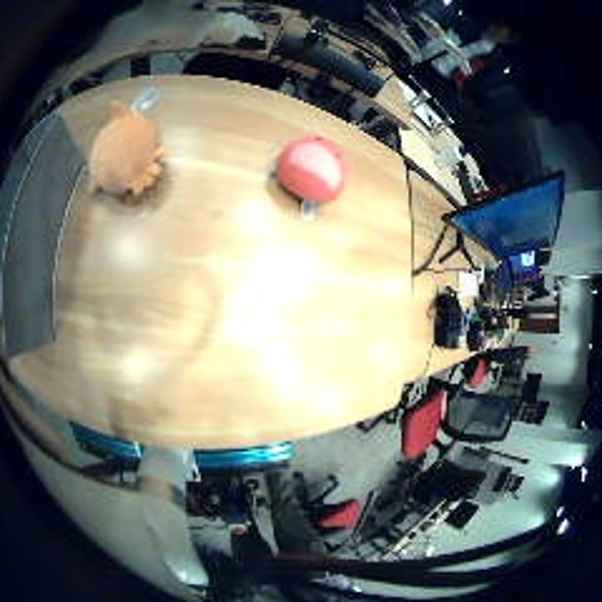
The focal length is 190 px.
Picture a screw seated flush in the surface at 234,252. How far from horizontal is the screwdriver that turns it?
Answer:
90 deg
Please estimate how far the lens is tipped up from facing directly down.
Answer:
22 deg
